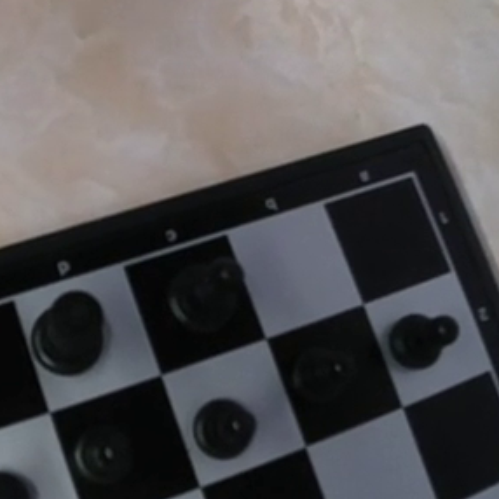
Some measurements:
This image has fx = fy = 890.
Input: Let's figure out how wide the black pawn located at column 419, row 337 is. Roughly is fine.
Output: about 2 cm
